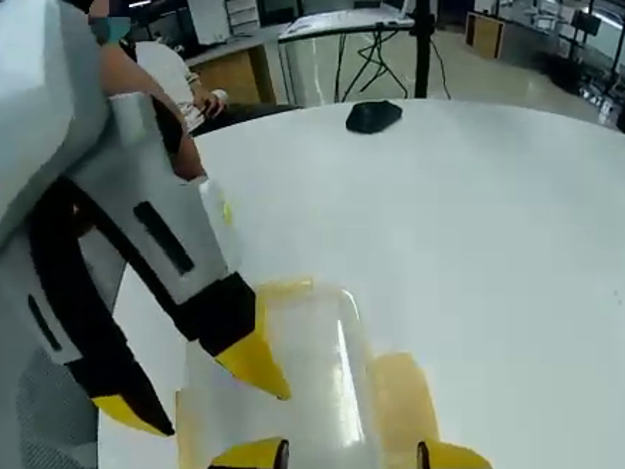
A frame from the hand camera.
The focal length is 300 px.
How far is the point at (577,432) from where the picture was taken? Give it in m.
0.126 meters

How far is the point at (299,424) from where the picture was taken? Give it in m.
0.185 meters

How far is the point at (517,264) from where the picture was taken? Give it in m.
0.244 meters

